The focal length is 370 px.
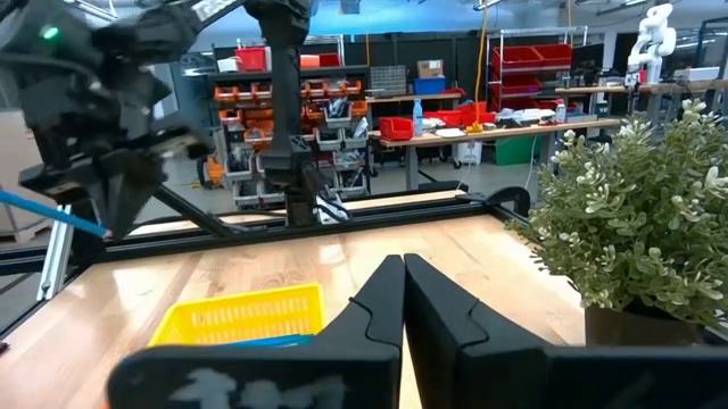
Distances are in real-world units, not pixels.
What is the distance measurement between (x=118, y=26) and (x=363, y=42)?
436.3cm

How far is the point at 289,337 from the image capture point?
37.1 cm

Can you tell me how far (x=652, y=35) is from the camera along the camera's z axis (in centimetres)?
287.4

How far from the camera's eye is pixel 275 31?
1.957ft

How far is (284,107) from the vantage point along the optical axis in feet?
2.023

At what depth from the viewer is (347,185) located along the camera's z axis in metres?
2.343

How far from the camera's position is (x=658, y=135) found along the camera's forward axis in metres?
0.255

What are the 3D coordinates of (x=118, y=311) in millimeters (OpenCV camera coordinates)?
(-316, 135, 466)

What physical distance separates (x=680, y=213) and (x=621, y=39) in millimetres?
6032

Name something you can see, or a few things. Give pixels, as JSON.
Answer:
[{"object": "pen", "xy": [33, 210]}]

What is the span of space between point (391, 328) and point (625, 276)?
271 millimetres

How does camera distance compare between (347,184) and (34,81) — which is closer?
(34,81)

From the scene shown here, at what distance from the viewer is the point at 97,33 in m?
0.370

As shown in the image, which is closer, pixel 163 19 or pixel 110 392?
pixel 110 392

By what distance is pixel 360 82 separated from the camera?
218.5 cm

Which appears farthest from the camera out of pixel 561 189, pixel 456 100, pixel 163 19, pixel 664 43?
pixel 456 100

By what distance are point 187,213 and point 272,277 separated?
209 mm

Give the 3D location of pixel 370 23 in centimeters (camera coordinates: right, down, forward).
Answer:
(5.1, -223.1, 445.5)
